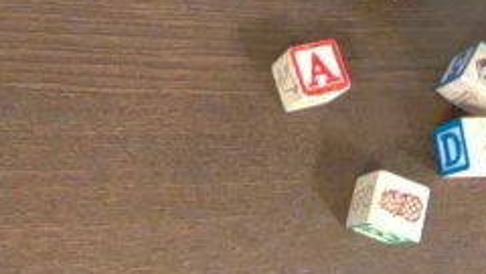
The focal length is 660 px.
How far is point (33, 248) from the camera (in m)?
0.346
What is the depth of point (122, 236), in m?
0.355
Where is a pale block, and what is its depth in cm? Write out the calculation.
Location: (389, 199)
Opposite edges: (352, 197), (424, 217)
Size in pixels = √((424 − 352)² + (217 − 197)²) = 75 px
Physical size ≈ 3.9 cm
Distance = focal length × physical size / size in pixels = 660 × 3.9 / 75 = 34.3 cm
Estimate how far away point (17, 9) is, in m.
0.386
